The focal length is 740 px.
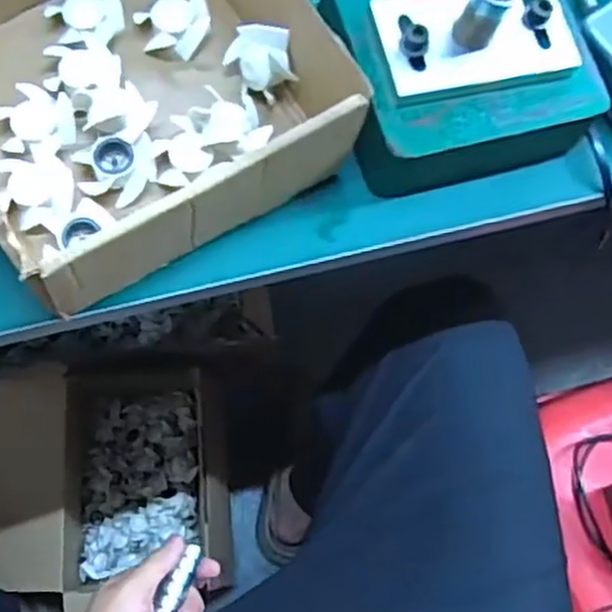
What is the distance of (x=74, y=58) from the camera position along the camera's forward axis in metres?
0.43

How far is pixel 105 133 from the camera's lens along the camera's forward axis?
40.4 cm

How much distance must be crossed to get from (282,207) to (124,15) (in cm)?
15.3

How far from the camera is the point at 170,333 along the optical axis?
0.97m

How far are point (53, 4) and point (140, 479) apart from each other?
726mm

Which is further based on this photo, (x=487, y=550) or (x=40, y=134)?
(x=487, y=550)

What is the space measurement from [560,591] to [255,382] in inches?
22.65

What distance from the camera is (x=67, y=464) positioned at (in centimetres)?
87.2

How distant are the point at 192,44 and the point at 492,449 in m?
0.35

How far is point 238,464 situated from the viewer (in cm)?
112.1

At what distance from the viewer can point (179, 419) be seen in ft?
3.29

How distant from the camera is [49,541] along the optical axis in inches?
32.73

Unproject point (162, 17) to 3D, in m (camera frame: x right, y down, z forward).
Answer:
(-0.087, -0.170, 0.443)

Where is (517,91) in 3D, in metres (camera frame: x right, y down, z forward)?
(0.109, -0.114, 0.430)

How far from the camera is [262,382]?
3.504 feet

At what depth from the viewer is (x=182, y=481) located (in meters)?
0.97

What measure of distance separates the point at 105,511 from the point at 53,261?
0.77 m

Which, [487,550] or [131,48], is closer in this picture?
[131,48]

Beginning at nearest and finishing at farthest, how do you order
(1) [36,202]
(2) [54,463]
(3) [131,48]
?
(1) [36,202]
(3) [131,48]
(2) [54,463]

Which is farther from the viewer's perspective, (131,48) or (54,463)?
(54,463)

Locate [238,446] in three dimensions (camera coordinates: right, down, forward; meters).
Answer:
(-0.107, 0.216, 1.120)

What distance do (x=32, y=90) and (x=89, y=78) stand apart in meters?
0.03

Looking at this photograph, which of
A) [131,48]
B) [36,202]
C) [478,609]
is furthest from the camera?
[478,609]
